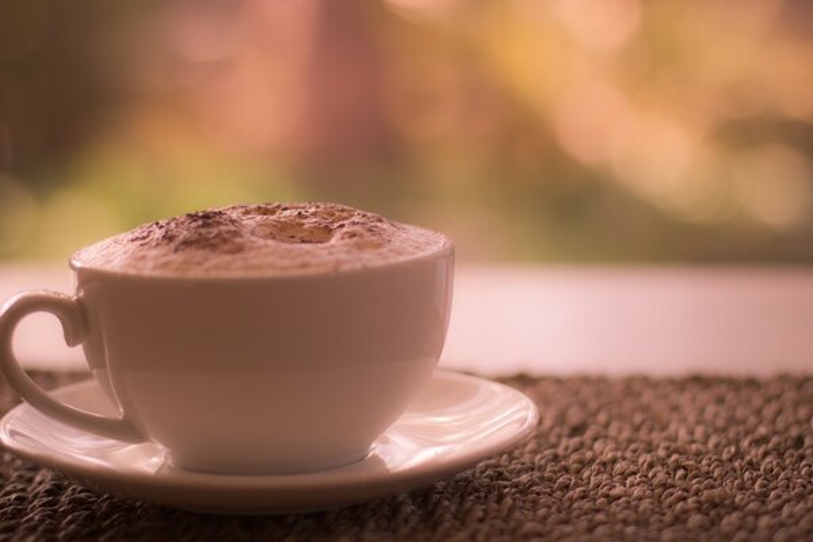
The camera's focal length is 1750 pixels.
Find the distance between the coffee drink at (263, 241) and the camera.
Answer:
44.0 centimeters
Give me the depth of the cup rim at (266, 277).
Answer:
42.2 centimeters
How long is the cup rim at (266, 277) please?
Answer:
9.9 centimeters
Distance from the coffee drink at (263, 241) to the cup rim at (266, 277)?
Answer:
2.0 centimeters
